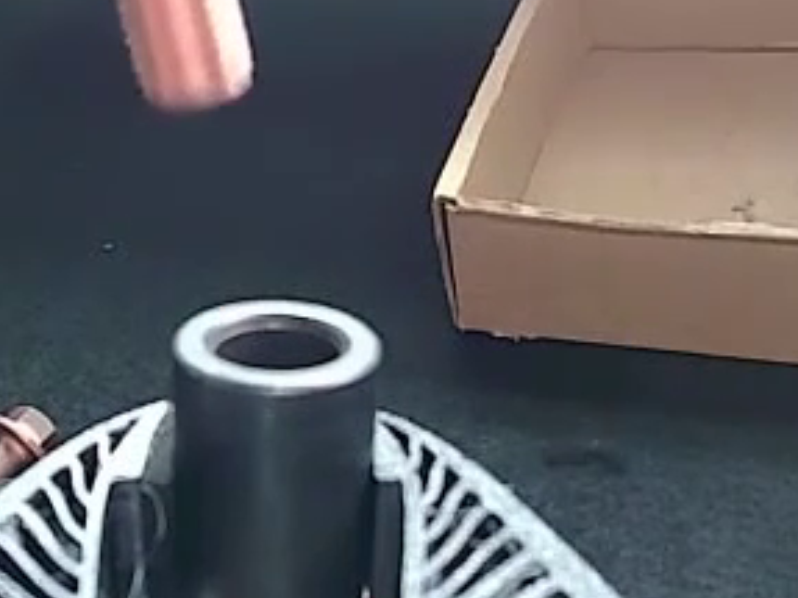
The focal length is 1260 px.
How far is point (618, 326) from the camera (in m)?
0.302
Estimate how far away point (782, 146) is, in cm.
35.5
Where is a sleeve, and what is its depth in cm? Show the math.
Pixel: (273, 515)
Opposite edges: (171, 510), (376, 516)
Size in pixels = sqrt((376 - 171)^2 + (516 - 510)^2) = 205 px
True size ≈ 2.0 cm
Distance from the camera = focal length * true size / size in pixels = 1260 * 2.0 / 205 = 12.3 cm
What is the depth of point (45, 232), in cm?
41.0
